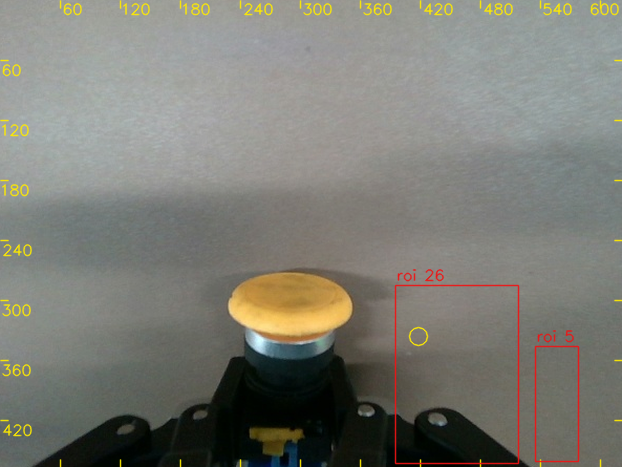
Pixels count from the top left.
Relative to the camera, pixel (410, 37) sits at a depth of 13.3 cm.
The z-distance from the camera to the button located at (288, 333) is 11.7 cm.
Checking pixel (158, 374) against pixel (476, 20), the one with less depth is pixel (476, 20).
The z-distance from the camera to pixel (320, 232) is 14.9 cm.
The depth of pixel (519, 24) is 12.8 cm.
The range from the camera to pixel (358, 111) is 14.0 cm.
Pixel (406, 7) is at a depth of 13.2 cm.
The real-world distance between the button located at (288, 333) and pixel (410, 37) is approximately 10.3 cm.
